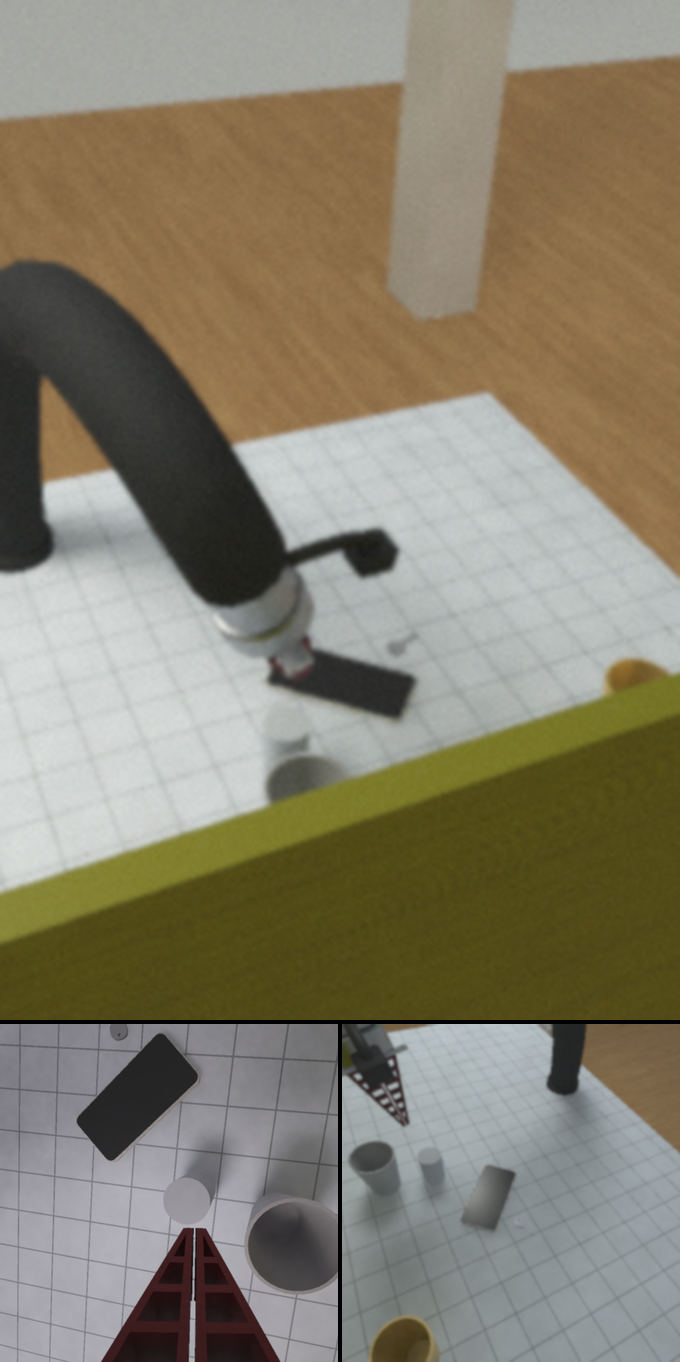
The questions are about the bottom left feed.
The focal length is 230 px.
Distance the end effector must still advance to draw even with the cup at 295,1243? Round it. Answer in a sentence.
The forward offset of the cup at 295,1243 from the gripper's fingertips along the tool axis is 8 centimeters.

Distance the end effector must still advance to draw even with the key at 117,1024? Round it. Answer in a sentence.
The forward offset of the key at 117,1024 from the gripper's fingertips along the tool axis is 22 centimeters.

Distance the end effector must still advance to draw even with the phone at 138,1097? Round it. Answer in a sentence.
The forward offset of the phone at 138,1097 from the gripper's fingertips along the tool axis is 18 centimeters.

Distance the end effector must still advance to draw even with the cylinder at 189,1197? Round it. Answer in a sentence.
The forward offset of the cylinder at 189,1197 from the gripper's fingertips along the tool axis is 8 centimeters.

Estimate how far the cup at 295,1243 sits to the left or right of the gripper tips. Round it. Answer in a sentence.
Measured left/right from the fingertips, the cup at 295,1243 sits 10 centimeters right.

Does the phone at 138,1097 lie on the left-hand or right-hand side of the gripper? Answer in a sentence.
To grasp the phone at 138,1097, the jaws have to slide left.

